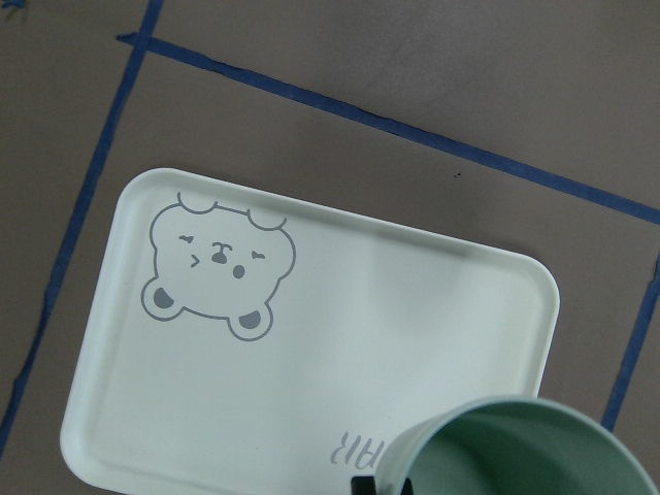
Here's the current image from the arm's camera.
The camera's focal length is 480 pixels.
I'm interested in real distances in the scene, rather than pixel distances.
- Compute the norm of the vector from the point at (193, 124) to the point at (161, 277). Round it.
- roughly 0.11 metres
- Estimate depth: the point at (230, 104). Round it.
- roughly 0.33 metres
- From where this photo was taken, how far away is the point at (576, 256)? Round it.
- roughly 0.34 metres
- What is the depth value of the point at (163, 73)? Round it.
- roughly 0.33 metres
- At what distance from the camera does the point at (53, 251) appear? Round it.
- roughly 0.33 metres
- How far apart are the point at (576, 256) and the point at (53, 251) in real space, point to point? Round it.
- roughly 0.37 metres
